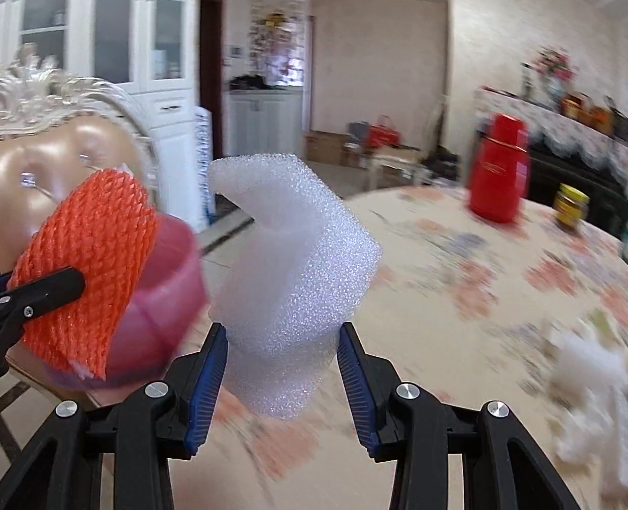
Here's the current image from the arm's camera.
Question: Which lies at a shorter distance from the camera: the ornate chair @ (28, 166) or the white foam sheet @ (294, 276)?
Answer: Closer: the white foam sheet

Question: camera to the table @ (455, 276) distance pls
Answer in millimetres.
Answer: 399 millimetres.

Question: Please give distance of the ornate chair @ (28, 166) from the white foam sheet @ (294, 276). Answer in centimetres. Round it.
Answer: 46 centimetres

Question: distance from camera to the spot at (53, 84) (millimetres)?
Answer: 336 millimetres, roughly.

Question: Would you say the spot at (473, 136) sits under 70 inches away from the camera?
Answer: no

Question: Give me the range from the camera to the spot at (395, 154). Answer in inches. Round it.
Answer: Looks like 111 inches.

